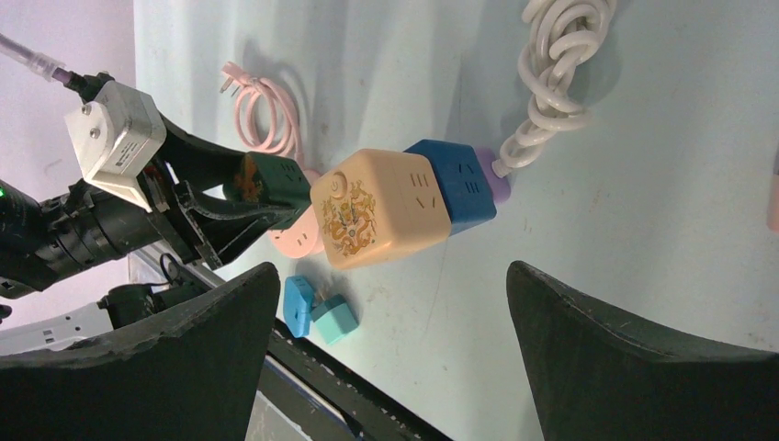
If the aim is to nudge the plug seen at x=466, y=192 so it ends up nearer the pink round socket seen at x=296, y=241, should the gripper contact the plug on its right or left side from the camera's perspective?
[A] right [B] left
[A] right

If a scanner swept across the photo starting from its right edge, which would it reach first, the pink round socket or the plug?
[A] the plug [B] the pink round socket
[A] the plug

Subtracting the camera distance of the pink round socket from that of the plug, is the result positive or negative?
[A] positive [B] negative
[B] negative

